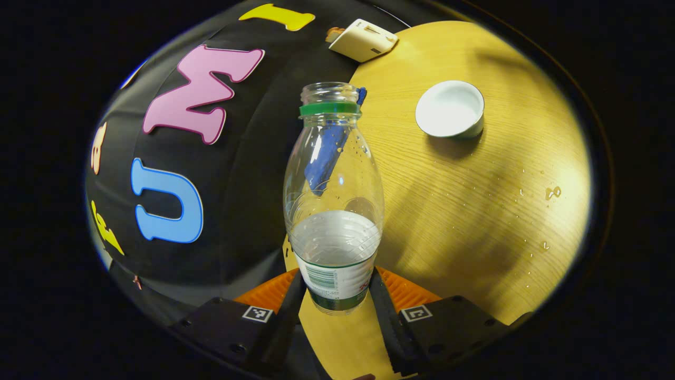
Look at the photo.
depth to the spot at x=383, y=107 (inches) = 11.5
farther from camera (the bottle seen at x=333, y=200 vs the tabletop seen at x=474, y=200) = tabletop
closest between the spot at x=327, y=311 and the spot at x=413, y=267 = spot at x=327, y=311
depth at the spot at x=268, y=277 (inches) = 24.6
the spot at x=329, y=273 or the spot at x=211, y=218 farther away = spot at x=211, y=218
the spot at x=201, y=212 range from camera (inches) = 16.7
line length the tabletop seen at x=474, y=200 to the bottle seen at x=333, y=200 (inches) = 5.2
